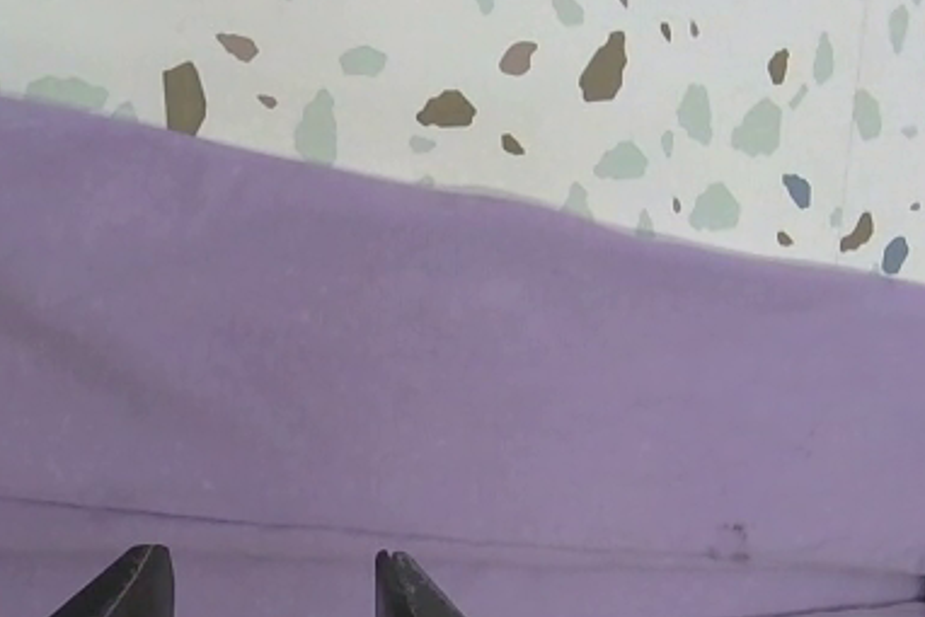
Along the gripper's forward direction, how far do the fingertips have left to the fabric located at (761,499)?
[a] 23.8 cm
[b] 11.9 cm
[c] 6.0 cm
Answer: [b]
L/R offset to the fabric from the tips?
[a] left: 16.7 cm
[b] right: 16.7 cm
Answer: [b]
